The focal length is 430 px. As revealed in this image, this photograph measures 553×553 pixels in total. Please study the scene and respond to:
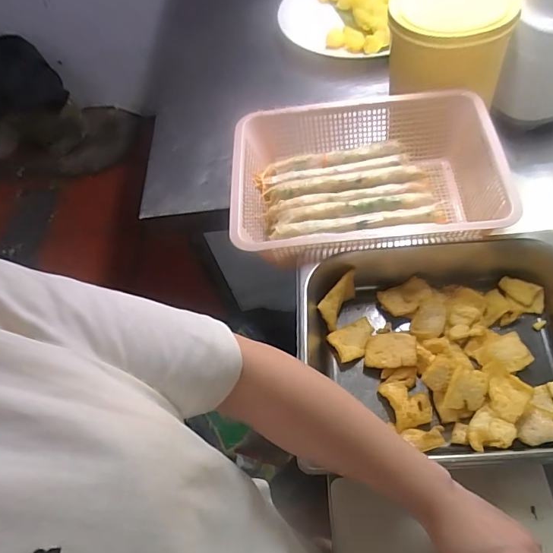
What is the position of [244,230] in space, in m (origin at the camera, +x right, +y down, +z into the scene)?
(-0.032, -0.050, 0.546)

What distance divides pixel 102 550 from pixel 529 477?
1.242 feet

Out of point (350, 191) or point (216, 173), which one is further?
point (216, 173)

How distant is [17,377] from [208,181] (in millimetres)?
625

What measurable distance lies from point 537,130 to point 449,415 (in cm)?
54.7

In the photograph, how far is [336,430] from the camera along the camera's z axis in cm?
31.3

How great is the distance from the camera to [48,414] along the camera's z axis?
0.191 metres

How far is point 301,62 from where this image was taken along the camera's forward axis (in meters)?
1.039

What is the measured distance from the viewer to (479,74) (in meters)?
0.816

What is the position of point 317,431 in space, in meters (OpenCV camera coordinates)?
(0.033, 0.121, 0.314)

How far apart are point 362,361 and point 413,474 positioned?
0.632ft

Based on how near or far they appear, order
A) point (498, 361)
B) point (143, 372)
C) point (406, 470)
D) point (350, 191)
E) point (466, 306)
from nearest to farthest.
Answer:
1. point (143, 372)
2. point (406, 470)
3. point (498, 361)
4. point (466, 306)
5. point (350, 191)

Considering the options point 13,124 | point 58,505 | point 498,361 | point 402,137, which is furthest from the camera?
point 13,124

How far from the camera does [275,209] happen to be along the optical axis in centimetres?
58.9

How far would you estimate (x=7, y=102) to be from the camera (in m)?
1.832

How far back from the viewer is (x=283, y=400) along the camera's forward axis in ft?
1.029

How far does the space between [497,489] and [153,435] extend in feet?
1.122

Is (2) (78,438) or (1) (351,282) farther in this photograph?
(1) (351,282)

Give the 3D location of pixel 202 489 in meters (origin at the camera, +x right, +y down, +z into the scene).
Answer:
(-0.040, 0.120, 0.233)

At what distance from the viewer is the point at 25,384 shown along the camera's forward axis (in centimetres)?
19.6

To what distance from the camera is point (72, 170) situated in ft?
6.444

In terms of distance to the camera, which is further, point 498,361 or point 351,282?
point 351,282

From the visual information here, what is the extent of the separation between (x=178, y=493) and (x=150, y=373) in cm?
7.7
